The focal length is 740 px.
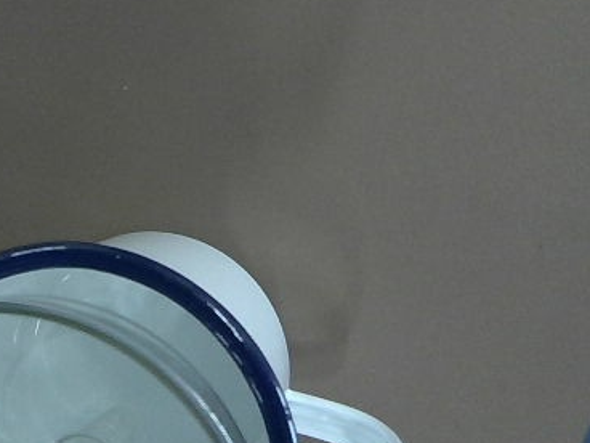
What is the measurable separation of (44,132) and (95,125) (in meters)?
0.02

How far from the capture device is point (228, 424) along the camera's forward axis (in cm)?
18.2

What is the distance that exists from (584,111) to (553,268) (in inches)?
2.16

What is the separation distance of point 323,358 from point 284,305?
0.02m

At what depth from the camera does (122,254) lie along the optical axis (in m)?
0.18

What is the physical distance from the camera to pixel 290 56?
10.49 inches

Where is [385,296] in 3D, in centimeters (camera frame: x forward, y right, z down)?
(27.3, 3.2, 2.6)

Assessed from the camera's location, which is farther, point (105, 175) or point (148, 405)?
point (105, 175)

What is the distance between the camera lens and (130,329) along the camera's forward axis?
183mm

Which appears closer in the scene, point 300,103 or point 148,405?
point 148,405

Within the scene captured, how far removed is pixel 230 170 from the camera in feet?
0.89

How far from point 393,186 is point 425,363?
0.209ft

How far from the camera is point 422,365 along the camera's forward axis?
0.28 metres

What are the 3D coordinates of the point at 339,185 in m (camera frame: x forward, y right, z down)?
(0.270, 0.016, -0.013)

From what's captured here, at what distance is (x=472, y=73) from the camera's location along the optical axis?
0.27 meters

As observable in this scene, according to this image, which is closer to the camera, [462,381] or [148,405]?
[148,405]

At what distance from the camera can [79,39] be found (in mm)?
268
